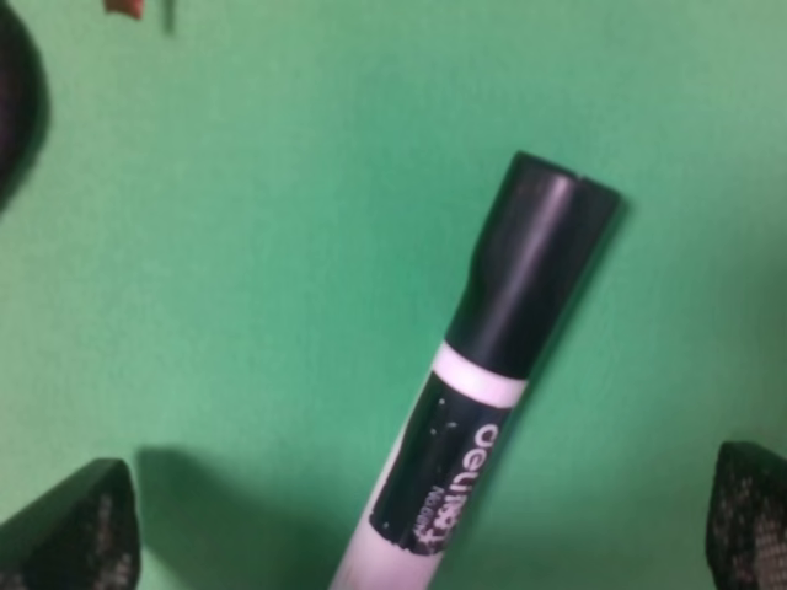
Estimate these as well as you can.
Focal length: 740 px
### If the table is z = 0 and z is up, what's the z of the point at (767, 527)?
1.6 inches

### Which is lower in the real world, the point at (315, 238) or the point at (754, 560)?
the point at (315, 238)

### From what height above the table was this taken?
5.0 inches

